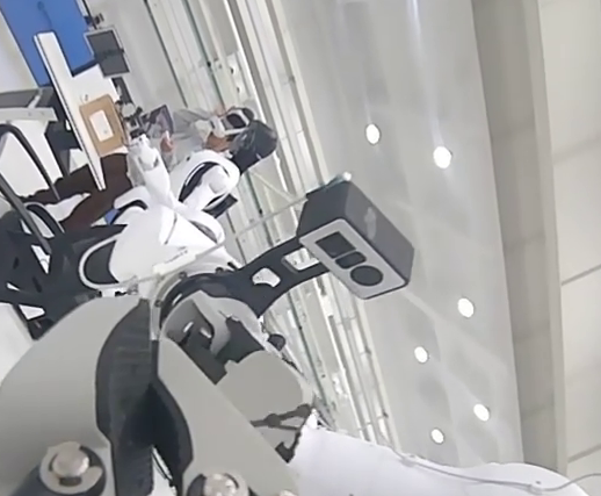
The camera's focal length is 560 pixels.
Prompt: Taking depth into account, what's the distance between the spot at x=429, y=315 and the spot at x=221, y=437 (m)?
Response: Somewhere around 6.35 meters.

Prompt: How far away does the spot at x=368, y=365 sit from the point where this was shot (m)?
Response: Depth: 6.54 meters.

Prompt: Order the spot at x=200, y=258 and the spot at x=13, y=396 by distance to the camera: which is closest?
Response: Going with the spot at x=13, y=396.

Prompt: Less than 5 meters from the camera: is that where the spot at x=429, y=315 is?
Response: no

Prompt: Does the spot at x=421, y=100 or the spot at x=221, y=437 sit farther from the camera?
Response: It would be the spot at x=421, y=100.

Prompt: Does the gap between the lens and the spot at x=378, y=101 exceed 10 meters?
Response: no

